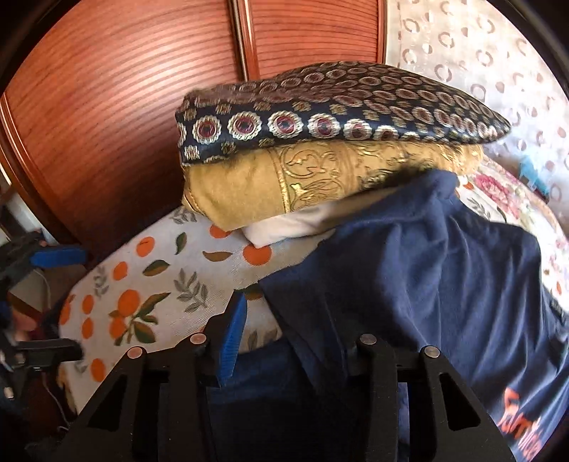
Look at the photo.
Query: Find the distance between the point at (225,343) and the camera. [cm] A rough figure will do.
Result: About 8 centimetres
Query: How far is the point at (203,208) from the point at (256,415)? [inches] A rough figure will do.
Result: About 5 inches
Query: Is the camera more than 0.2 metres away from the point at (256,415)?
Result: No
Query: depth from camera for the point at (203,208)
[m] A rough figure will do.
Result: About 0.14 metres
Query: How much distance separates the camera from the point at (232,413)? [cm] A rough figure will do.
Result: About 10 centimetres
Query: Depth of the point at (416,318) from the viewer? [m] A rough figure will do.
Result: About 0.12 metres
